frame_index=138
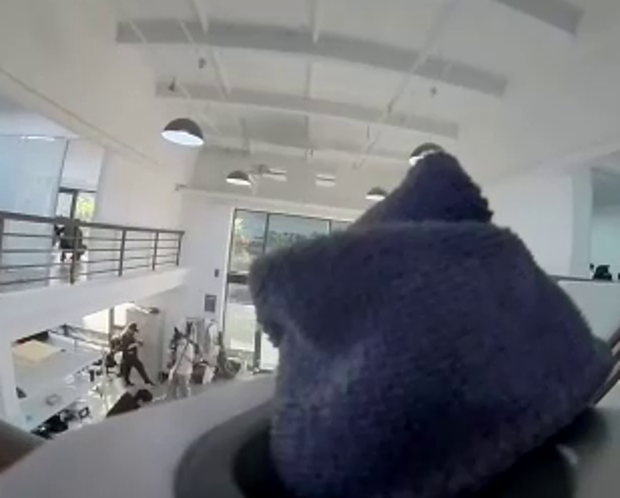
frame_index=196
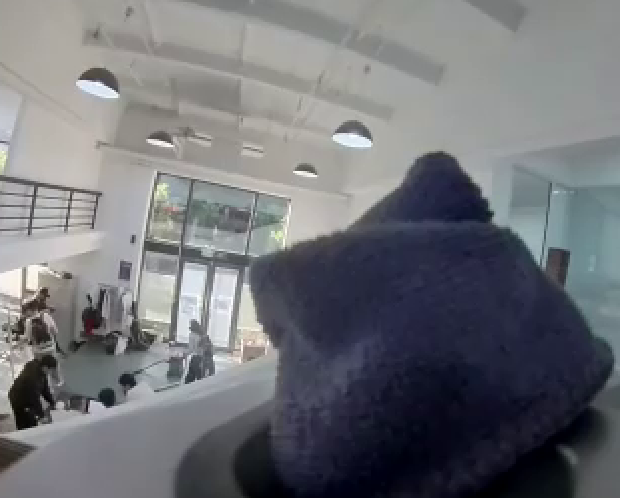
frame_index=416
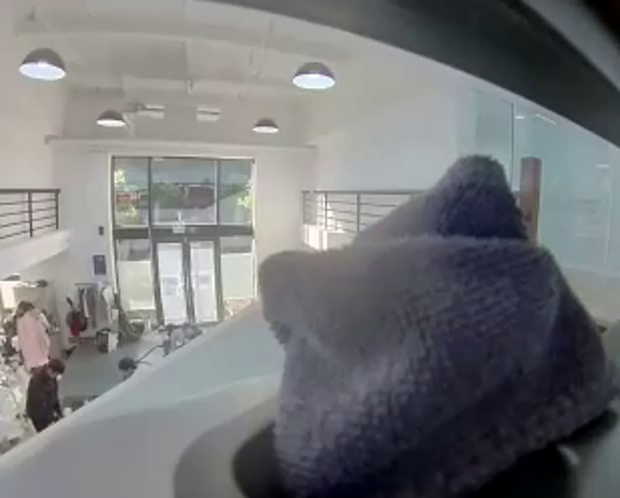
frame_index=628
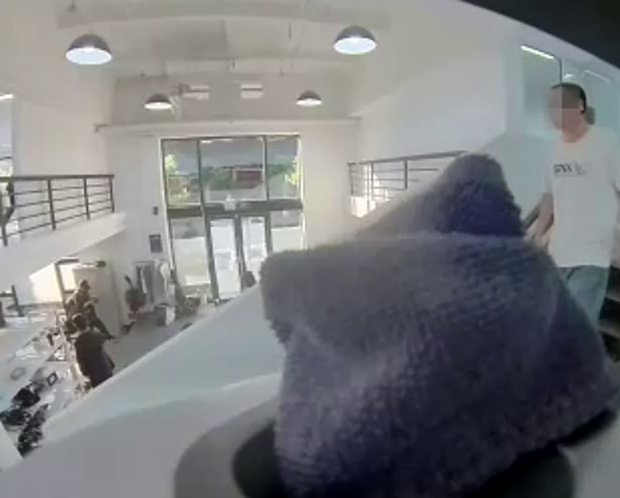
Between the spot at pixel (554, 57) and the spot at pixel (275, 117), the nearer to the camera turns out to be the spot at pixel (554, 57).
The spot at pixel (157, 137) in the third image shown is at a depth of 4.8 m.
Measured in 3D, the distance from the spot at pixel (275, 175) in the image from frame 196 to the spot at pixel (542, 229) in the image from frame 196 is 4.4 m.
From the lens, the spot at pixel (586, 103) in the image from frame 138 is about 1.6 m away.
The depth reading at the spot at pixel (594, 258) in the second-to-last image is 2.3 m.
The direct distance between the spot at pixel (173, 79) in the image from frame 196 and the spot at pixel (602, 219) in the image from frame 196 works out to 5.7 m.
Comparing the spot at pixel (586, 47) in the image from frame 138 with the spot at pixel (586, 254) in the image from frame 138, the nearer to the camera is the spot at pixel (586, 47) in the image from frame 138.
